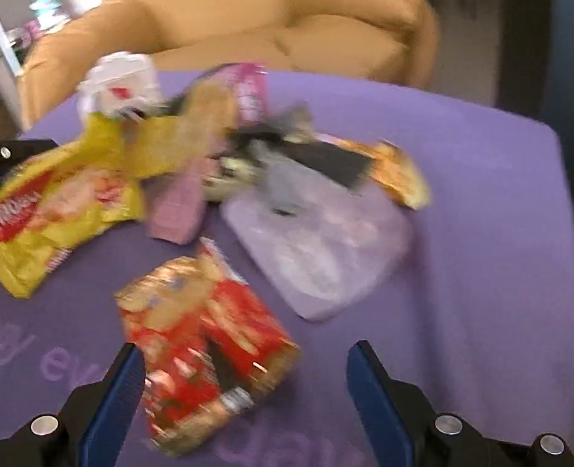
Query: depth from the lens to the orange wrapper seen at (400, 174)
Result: 207 mm.
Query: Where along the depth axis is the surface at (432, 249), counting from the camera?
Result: 193 mm.
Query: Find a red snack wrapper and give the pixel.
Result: (207, 339)
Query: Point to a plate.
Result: I can't find the plate in this picture.
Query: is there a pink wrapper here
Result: Yes.
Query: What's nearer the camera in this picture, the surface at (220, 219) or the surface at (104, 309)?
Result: The surface at (104, 309).
